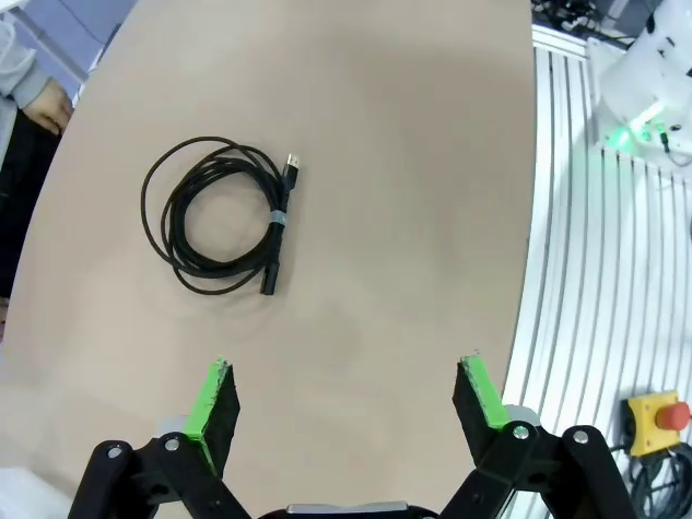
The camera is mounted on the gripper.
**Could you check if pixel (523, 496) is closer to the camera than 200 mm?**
no

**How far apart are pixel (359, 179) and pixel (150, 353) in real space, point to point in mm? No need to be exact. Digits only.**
271

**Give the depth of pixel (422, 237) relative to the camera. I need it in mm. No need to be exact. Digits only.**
359

